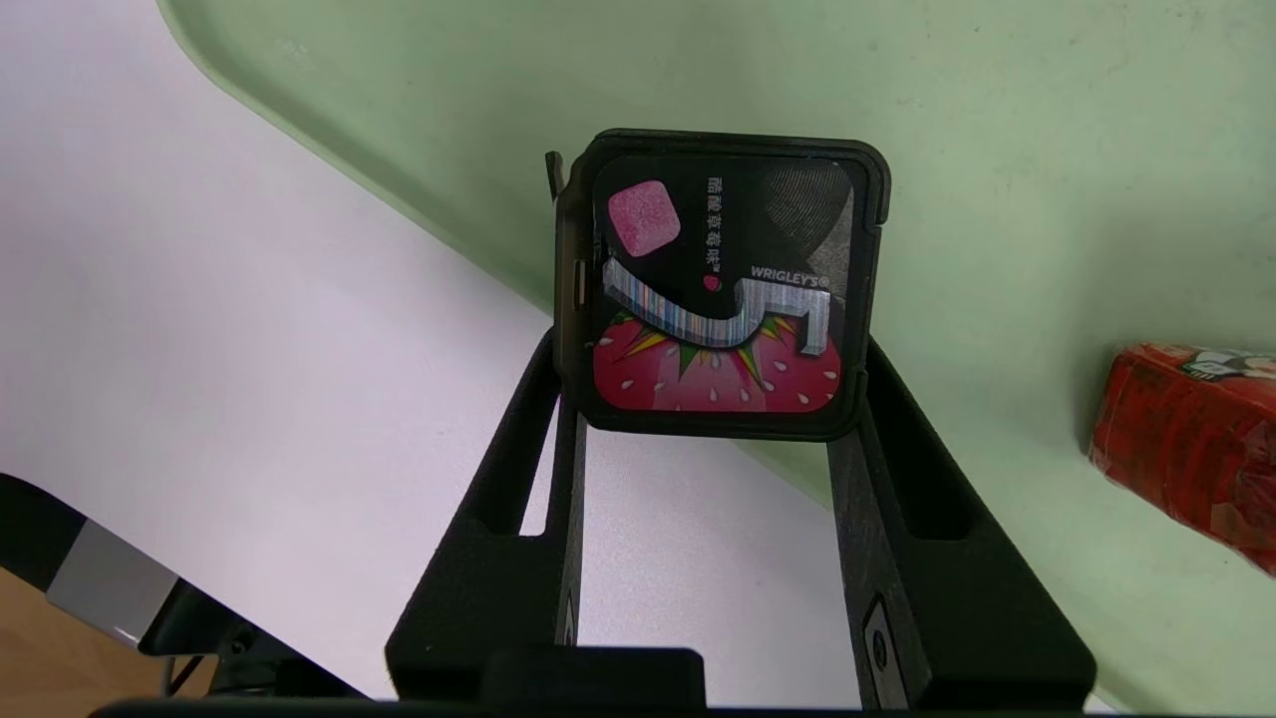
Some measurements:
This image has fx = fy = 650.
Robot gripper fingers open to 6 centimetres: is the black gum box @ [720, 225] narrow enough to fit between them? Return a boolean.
true
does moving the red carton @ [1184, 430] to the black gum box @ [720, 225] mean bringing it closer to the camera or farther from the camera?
closer
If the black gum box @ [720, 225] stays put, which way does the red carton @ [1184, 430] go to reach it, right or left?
left
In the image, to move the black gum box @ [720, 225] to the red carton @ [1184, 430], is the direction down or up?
down
